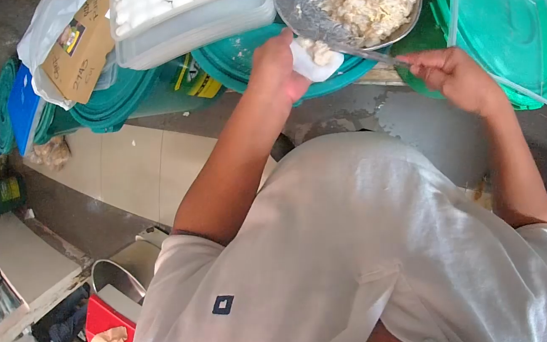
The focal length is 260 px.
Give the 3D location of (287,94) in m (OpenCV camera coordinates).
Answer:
(0.016, -0.095, 0.314)

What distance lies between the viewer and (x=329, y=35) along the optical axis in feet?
1.320

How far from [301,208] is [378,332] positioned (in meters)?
0.132

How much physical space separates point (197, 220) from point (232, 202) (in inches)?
2.10

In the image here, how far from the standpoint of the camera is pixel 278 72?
0.299 metres

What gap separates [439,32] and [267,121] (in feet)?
1.317

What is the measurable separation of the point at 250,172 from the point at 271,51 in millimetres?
152

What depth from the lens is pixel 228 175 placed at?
0.312m

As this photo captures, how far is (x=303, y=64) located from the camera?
1.168 feet

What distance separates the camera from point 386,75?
34.78 inches

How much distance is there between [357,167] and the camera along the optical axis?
0.863 feet

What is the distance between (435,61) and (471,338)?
0.303 m

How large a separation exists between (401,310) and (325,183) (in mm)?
146

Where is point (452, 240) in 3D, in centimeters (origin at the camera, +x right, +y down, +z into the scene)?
(14.5, 5.8, 17.0)

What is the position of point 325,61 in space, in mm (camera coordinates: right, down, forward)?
(72, -162, 350)

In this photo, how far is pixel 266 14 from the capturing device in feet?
1.240

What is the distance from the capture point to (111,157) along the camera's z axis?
5.479 feet

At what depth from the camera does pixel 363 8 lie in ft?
1.130
